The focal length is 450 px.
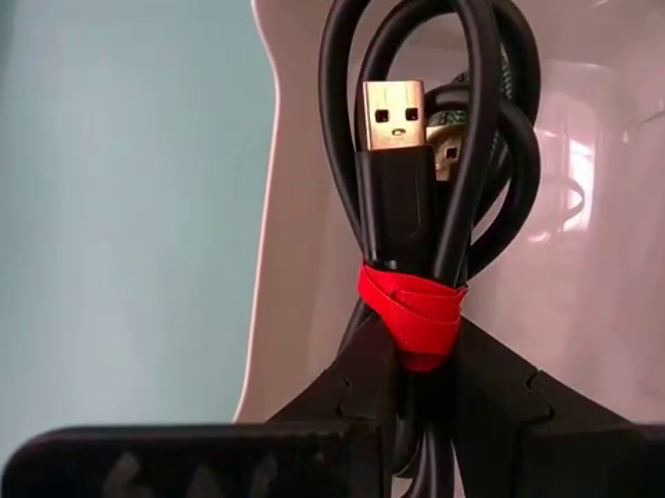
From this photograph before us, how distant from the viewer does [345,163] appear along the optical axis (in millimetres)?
89

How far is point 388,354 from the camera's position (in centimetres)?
7.9

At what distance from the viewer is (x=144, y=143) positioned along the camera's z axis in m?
0.224

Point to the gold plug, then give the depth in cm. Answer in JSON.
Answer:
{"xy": [394, 118], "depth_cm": 7.9}

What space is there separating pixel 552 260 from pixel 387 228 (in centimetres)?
12.8

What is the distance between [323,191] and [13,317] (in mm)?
186

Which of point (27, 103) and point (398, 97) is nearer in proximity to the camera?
point (398, 97)

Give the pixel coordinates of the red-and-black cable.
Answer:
(409,165)

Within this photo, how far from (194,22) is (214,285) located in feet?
0.401

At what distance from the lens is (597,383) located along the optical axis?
0.175 meters

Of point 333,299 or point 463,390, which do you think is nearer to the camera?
point 463,390

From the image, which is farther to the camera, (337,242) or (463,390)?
(337,242)

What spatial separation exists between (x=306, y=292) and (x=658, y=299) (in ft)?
0.471

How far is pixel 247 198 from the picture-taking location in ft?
0.694

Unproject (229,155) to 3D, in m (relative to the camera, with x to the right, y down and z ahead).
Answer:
(-0.047, -0.043, 0.212)

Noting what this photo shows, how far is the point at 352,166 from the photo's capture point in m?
0.089

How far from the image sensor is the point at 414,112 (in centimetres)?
8.0

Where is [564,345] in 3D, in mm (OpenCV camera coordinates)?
(98, 41, 179)

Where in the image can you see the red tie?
[409,311]

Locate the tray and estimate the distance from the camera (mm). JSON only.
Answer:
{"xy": [625, 208], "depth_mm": 166}

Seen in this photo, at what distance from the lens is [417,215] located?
78 mm
